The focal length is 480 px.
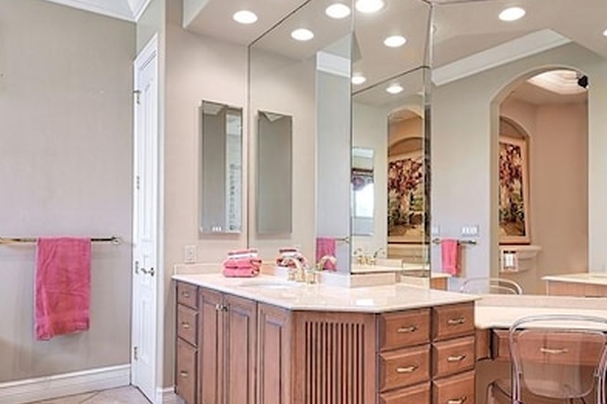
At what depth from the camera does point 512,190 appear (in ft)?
8.62

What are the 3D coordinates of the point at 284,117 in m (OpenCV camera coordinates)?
(-0.12, -0.56, 3.19)

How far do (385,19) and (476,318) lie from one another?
165 cm

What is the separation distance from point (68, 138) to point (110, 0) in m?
1.02

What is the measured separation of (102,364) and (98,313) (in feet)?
1.20

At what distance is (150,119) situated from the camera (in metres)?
3.20

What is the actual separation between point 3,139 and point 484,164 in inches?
116

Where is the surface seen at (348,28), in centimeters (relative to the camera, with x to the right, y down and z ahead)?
(24, -93, 258)

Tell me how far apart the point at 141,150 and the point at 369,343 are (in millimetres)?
2284

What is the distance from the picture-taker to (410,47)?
2.74 m

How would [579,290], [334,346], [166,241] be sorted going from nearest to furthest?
[334,346]
[579,290]
[166,241]

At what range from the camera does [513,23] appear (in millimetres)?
2638

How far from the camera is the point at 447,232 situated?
107 inches

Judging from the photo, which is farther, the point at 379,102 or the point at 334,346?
the point at 379,102

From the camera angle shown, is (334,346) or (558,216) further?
(558,216)

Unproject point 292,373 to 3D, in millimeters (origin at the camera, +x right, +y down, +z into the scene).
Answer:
(-40, 670, 1831)

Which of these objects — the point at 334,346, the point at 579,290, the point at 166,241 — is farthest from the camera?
the point at 166,241

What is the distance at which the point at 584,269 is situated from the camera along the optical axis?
2.47 m

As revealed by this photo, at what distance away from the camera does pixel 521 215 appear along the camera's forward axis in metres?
2.59

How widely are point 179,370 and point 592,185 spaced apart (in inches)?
101

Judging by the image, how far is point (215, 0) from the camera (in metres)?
2.72

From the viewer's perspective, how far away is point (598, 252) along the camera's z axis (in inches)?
97.2
